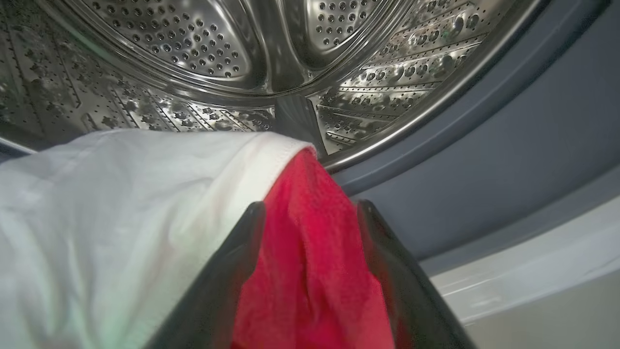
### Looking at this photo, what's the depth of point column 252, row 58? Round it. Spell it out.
Fourteen inches.

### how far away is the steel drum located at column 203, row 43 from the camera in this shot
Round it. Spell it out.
Thirteen inches.

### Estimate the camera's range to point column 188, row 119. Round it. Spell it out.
Thirteen inches.

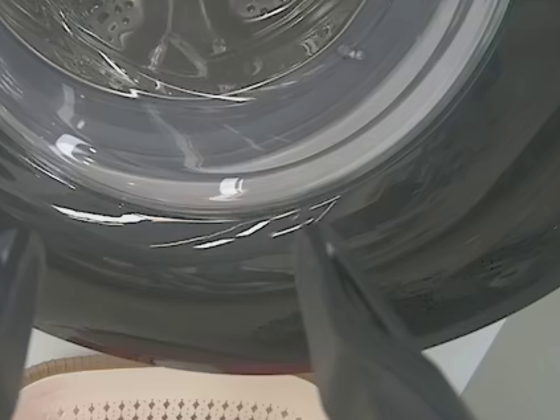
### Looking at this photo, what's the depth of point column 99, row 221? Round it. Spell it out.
Sixteen inches.

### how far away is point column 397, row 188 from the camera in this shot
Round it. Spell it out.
Sixteen inches.

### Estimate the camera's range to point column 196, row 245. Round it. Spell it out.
Seventeen inches.

